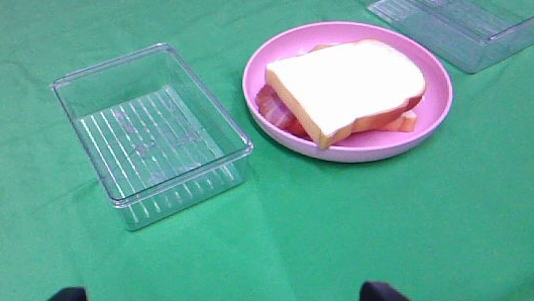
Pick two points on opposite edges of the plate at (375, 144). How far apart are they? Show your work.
Actual size ≈ 20.7 cm
Edge pixels: (243, 91), (451, 91)
Size in pixels = 451 - 243 = 208 px
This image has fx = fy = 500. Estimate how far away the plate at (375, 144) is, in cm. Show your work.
Distance = focal length * actual size / size in pixels = 500 * 20.7 / 208 = 49.8 cm
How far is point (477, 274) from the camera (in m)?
0.399
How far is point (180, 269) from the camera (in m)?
0.413
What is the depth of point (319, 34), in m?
0.582
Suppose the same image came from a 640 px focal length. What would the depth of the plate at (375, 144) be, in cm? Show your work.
Distance = focal length * actual size / size in pixels = 640 * 20.7 / 208 = 63.7 cm
